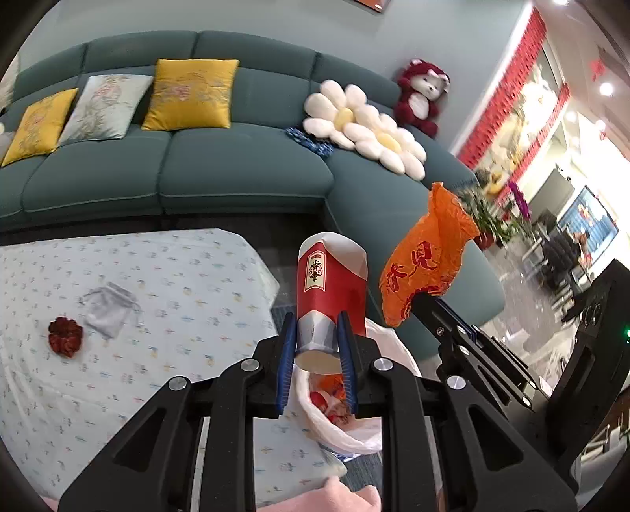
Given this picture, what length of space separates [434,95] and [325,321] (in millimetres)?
1994

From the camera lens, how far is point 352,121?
4.242ft

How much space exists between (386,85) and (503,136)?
1162mm

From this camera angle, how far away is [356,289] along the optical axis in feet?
0.486

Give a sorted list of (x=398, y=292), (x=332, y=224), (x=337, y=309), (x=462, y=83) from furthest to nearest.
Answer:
(x=462, y=83) > (x=332, y=224) > (x=398, y=292) > (x=337, y=309)

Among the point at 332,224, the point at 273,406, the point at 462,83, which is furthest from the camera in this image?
the point at 462,83

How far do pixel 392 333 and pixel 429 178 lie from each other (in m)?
1.209

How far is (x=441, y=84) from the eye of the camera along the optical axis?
1.302 m

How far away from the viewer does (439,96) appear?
142.6 cm

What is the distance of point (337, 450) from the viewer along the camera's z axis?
0.306 meters

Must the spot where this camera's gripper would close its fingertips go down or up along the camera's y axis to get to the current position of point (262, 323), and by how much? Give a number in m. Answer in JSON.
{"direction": "down", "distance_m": 0.086}

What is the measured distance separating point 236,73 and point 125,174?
801 mm

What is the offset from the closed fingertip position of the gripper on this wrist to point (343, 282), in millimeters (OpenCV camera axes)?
(16, -19, 12)

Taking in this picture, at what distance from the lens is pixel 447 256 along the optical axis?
0.507ft

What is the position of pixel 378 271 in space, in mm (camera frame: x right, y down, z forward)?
(198, 50, 746)

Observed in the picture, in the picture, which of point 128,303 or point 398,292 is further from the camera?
point 128,303

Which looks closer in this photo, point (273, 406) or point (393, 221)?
point (273, 406)

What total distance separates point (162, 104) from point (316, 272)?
3.883 feet

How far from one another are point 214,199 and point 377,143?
0.936 metres

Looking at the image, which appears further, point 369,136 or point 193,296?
point 369,136

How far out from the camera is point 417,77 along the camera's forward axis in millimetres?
1311

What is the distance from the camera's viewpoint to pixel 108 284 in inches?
13.30

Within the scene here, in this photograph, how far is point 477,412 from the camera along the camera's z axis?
0.051 metres

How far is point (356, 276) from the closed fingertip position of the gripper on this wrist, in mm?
42

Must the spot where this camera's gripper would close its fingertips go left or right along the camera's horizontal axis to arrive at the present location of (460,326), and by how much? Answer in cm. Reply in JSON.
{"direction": "right", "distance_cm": 9.1}

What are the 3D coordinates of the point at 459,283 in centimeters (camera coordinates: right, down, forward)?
(52.3, 10.0, 77.0)

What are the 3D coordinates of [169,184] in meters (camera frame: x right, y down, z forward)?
(-0.513, -0.252, 0.716)
